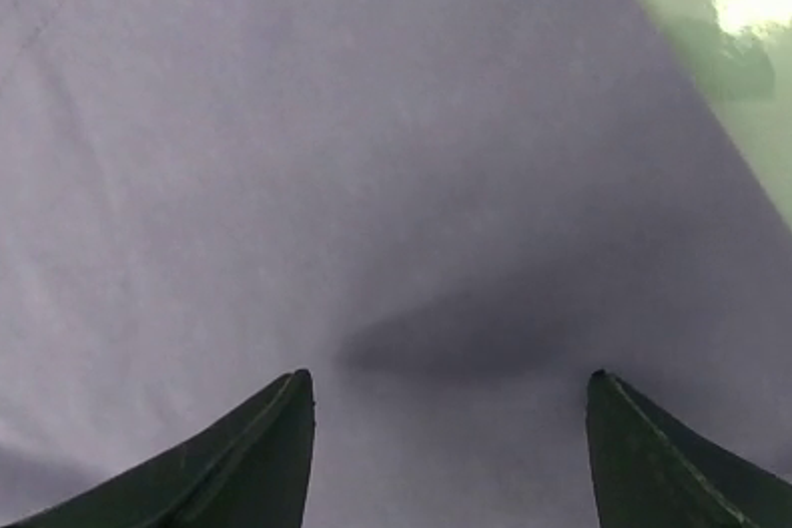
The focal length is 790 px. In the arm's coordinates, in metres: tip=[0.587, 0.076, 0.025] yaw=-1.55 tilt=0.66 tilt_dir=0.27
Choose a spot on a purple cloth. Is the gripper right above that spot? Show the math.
Purple cloth: pixel (231, 95)
Where the gripper would land: (457, 371)
Offset right in the picture ≈ -0.043 m
Offset up in the picture ≈ 0.054 m
Picture right, in the arm's axes = (cos(yaw), sin(yaw)) = (cos(-1.55), sin(-1.55)) = (0.021, -1.000)
Picture up, in the arm's axes = (-sin(yaw), cos(yaw)) = (1.000, 0.021)
Move = offset right × picture right + offset up × picture up = -0.043 × (0.021, -1.000) + 0.054 × (1.000, 0.021) = (0.053, 0.044) m
Goal = tip + move = (0.587, 0.076) + (0.053, 0.044) = (0.640, 0.120) m
Distance to move = √(0.053² + 0.044²) = 0.069 m
Lined up (within 0.02 m)? 0.069 ≥ 0.02, so no
